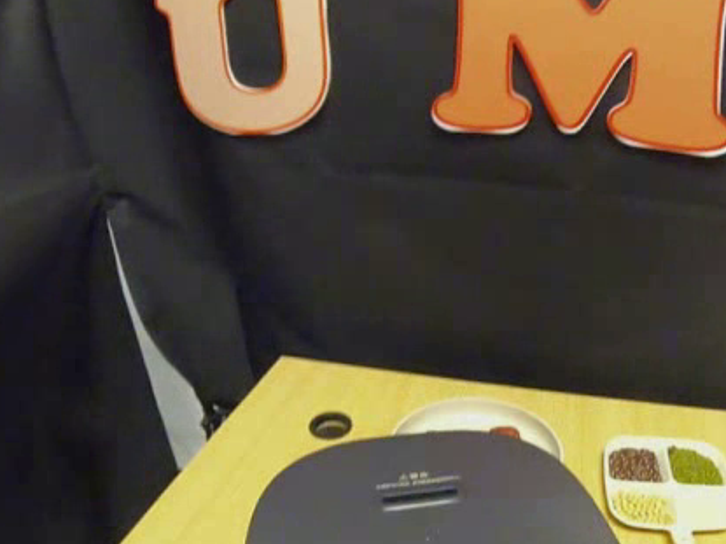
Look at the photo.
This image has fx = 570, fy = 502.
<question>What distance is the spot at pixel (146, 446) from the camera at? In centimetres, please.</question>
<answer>about 113.4cm</answer>
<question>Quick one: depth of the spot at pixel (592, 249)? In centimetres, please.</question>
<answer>about 66.7cm</answer>
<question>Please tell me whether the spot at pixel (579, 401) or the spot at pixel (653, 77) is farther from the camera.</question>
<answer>the spot at pixel (579, 401)</answer>
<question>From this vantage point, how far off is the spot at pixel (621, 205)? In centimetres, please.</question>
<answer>about 62.6cm</answer>
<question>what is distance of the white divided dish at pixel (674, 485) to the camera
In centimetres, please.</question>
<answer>about 51.5cm</answer>
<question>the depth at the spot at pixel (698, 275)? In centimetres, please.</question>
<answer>about 62.2cm</answer>
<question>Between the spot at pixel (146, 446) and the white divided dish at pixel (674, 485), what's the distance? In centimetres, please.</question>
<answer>about 106.4cm</answer>
